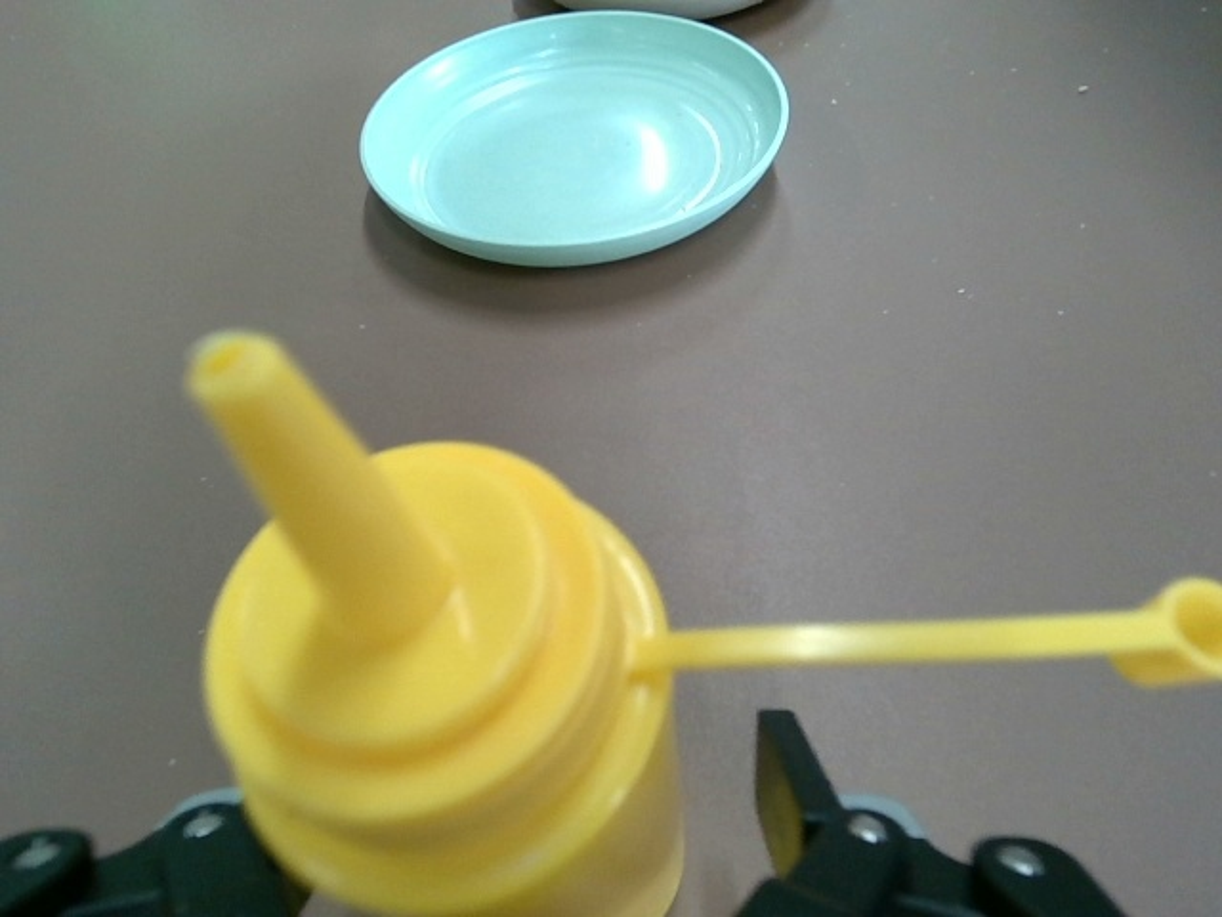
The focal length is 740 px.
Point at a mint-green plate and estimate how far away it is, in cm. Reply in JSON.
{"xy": [575, 136], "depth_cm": 36.9}
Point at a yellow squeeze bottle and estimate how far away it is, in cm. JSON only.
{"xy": [440, 690], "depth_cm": 7.5}
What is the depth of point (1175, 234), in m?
0.308
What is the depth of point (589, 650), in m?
0.077
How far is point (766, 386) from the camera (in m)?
0.274
